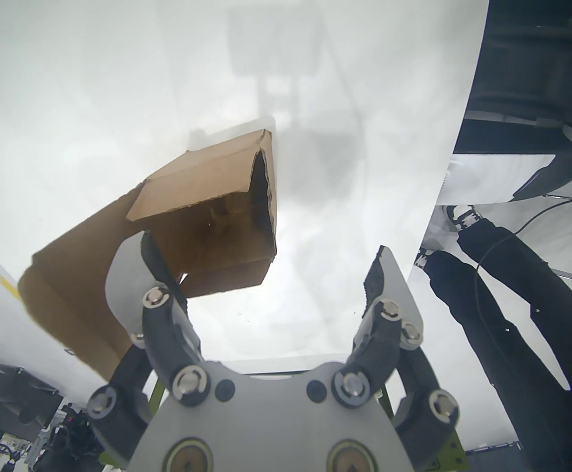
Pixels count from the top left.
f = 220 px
Question: When you look at this photo, can you tell me which of the two, point 337,204 or the worktop seen at 357,134, is positioned farther away from the camera that took it?
Answer: point 337,204

Question: the depth at point 142,134? Roughly is fine.
Answer: approx. 189 millimetres

Question: distance from camera to point 422,280? Roughly is fine.
Answer: approx. 1218 millimetres

Question: How far is point 69,60 from where the picture was taken? Roughly is fine.
Answer: approx. 153 millimetres

Question: Point 56,206: how much farther than point 57,254? Roughly is fine.
Answer: approx. 152 millimetres

Question: What's the distance from my viewpoint to point 107,427? Roughly is fine.
Answer: approx. 56 millimetres

